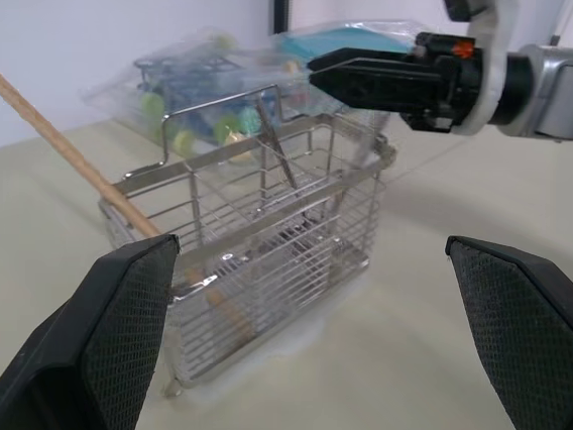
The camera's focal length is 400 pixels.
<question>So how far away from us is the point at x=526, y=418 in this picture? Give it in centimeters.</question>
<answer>It's 7.3 cm away.</answer>
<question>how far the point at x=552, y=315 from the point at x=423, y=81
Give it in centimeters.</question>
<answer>Looks like 20.1 cm.</answer>
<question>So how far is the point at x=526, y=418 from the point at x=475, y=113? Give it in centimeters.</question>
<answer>The distance is about 22.0 cm.</answer>
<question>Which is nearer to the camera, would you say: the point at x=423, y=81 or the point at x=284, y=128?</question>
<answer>the point at x=423, y=81</answer>
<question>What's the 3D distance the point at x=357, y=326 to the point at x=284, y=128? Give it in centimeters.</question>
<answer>My estimate is 17.8 cm.</answer>
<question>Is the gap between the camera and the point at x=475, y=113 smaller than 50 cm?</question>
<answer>yes</answer>
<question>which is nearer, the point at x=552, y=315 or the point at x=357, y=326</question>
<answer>The point at x=552, y=315 is closer.</answer>
